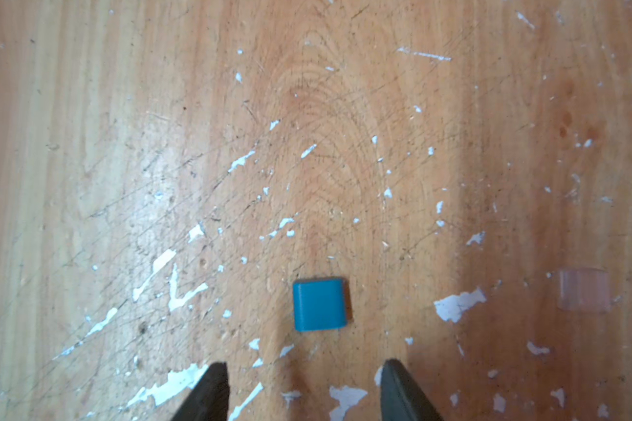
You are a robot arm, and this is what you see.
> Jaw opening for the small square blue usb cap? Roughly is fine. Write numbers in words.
two centimetres
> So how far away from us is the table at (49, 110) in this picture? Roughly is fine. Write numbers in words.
thirteen centimetres
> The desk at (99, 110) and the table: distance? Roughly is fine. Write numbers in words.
two centimetres
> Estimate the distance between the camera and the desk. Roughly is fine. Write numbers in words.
thirteen centimetres
